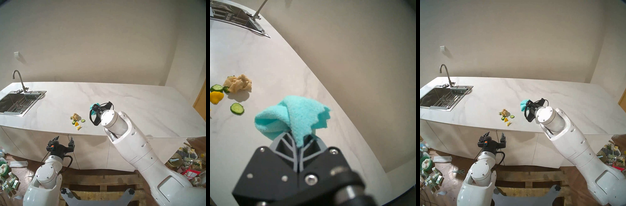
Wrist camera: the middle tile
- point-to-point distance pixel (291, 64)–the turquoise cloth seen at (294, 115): 594 millimeters
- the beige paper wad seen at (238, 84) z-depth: 214 millimeters
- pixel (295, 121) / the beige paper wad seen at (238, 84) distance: 210 millimeters
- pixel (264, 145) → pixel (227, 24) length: 613 millimeters
